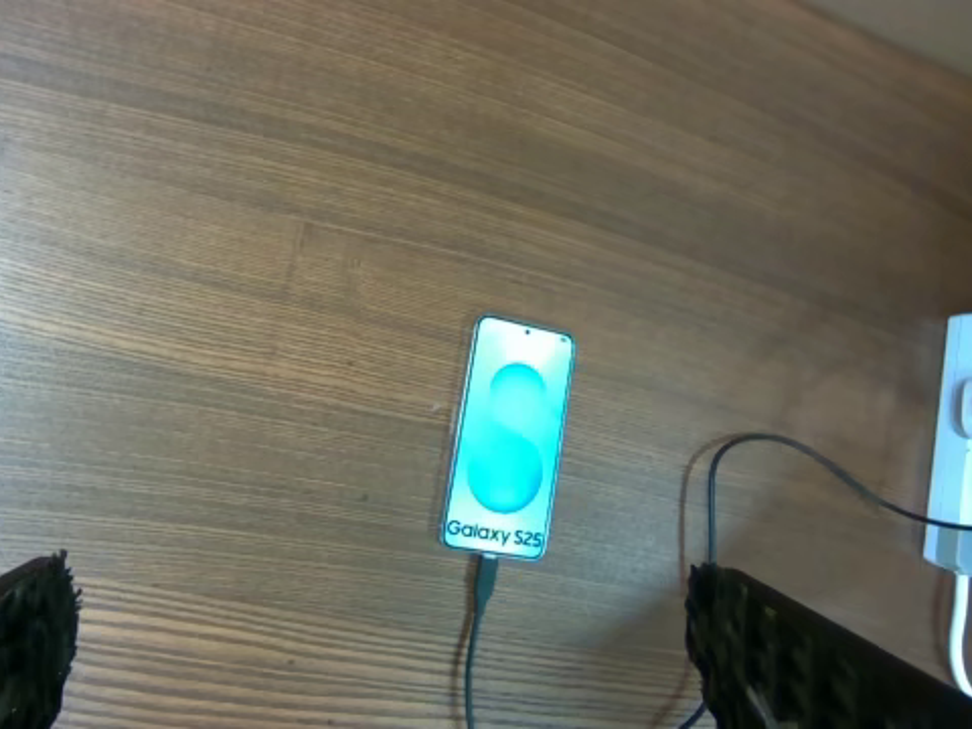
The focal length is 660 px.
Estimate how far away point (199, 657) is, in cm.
36.2
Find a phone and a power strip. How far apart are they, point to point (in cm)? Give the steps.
Phone: at (503, 476), depth ≈ 41.2 cm
Power strip: at (970, 489), depth ≈ 50.5 cm
Gap across the image ≈ 38.2 cm
Depth gap = 50.5 - 41.2 = 9.3 cm
Total distance = sqrt(gap across the image^2 + depth gap^2) = sqrt(38.2^2 + 9.3^2) = 39.3 cm
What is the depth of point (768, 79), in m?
0.51
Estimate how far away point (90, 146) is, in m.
0.36
